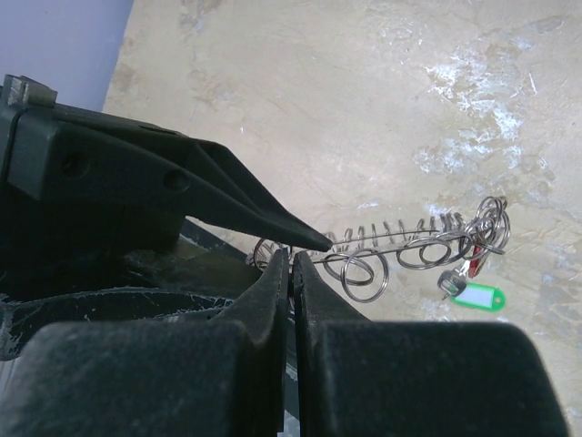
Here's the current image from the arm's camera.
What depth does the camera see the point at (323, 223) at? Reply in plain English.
In camera coordinates, the point at (323, 223) has a depth of 41.1 centimeters.
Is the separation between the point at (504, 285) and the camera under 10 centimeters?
no
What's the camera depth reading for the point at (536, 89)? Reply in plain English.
Along the camera's viewing axis, the point at (536, 89) is 31.9 centimeters out.
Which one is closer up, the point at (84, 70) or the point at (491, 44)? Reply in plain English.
Between the point at (491, 44) and the point at (84, 70), the nearer to the camera turns out to be the point at (491, 44).
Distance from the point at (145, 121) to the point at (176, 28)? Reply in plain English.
The estimated distance from the point at (145, 121) to the point at (176, 28) is 14.3 centimeters.
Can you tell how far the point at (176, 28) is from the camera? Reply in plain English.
The depth of the point at (176, 28) is 52.1 centimeters.
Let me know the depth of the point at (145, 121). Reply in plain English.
Along the camera's viewing axis, the point at (145, 121) is 54.6 centimeters out.
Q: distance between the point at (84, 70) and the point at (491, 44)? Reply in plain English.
A straight line from the point at (84, 70) to the point at (491, 44) would be 57.8 centimeters long.
